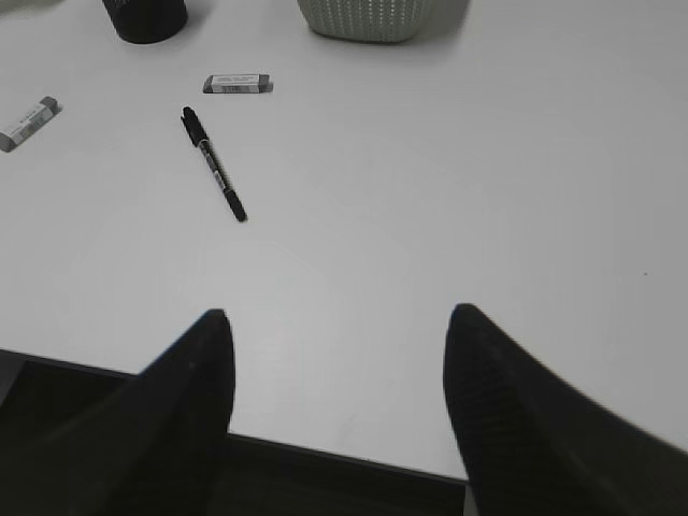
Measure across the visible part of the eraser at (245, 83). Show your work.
Actual size ~ 6.3 cm
Edges: (204, 83), (271, 83)
Size in the image = 271 - 204 = 67 px
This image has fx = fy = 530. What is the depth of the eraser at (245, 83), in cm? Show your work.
Distance from the camera = focal length * actual size / size in the image = 530 * 6.3 / 67 = 49.8 cm
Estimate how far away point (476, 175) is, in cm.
42.9
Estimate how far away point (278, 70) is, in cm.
51.4
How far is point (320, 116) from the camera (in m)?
0.476
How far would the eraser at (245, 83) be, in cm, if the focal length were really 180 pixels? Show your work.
Distance from the camera = focal length * actual size / size in the image = 180 * 6.3 / 67 = 16.9 cm
